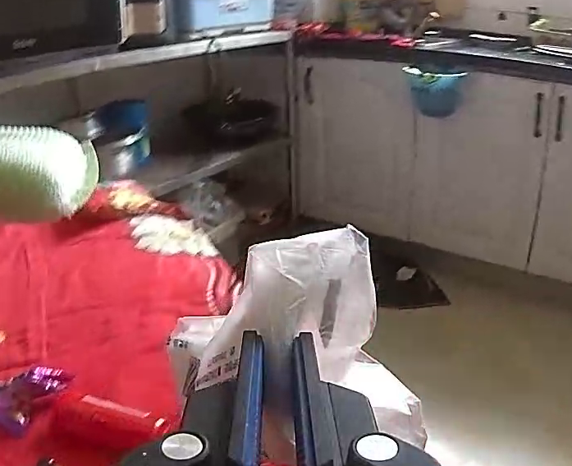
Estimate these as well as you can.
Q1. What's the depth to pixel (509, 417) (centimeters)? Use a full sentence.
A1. The distance between the lens and pixel (509, 417) is 105 centimetres.

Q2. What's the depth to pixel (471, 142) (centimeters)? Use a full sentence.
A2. The distance between the lens and pixel (471, 142) is 140 centimetres.

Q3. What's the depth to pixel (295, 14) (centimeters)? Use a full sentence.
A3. The distance between the lens and pixel (295, 14) is 175 centimetres.

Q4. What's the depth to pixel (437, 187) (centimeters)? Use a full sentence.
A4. The distance between the lens and pixel (437, 187) is 152 centimetres.

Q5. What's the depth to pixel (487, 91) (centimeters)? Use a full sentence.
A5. The distance between the lens and pixel (487, 91) is 131 centimetres.

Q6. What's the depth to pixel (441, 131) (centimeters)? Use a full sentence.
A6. The distance between the lens and pixel (441, 131) is 144 centimetres.

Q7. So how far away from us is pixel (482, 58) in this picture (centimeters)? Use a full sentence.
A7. Seen from the camera, pixel (482, 58) lies at a depth of 128 centimetres.

